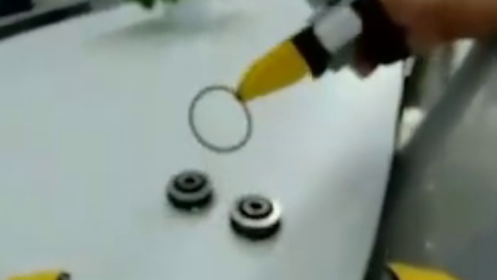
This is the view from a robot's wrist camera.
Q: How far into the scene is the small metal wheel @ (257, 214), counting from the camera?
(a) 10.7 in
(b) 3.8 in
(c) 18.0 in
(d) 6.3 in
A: a
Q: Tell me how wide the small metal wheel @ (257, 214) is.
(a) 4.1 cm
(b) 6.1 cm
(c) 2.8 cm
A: a
